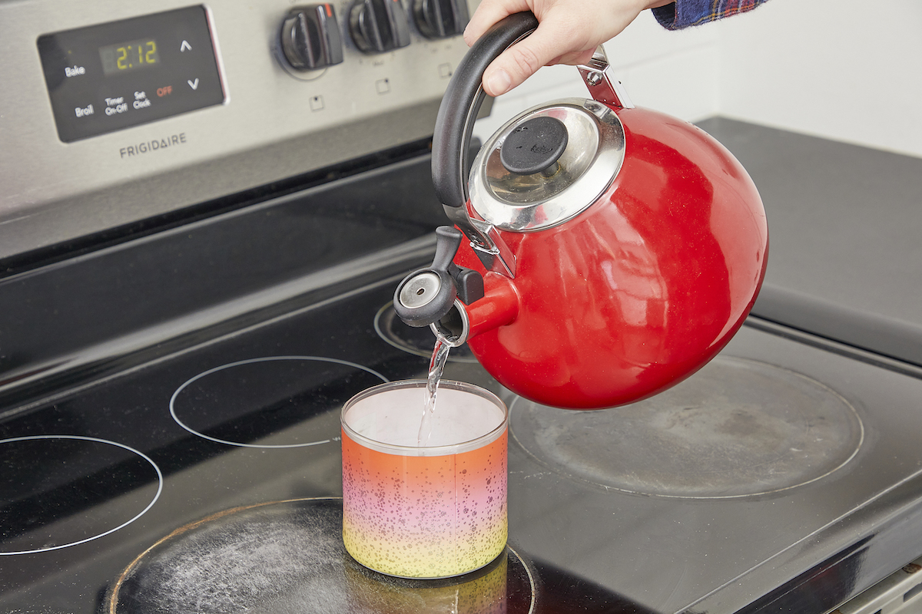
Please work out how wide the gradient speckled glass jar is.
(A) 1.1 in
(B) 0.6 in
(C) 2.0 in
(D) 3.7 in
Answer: (D)
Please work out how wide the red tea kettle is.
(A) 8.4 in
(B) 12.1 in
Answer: (A)
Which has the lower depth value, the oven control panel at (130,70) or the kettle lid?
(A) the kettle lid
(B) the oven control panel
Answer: (A)
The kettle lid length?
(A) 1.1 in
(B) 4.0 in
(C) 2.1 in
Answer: (B)
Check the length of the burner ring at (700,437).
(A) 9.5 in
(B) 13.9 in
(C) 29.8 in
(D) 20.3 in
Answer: (A)
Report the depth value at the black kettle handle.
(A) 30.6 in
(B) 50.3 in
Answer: (A)
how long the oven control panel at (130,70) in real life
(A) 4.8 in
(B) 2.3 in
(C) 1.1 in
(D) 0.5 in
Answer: (A)
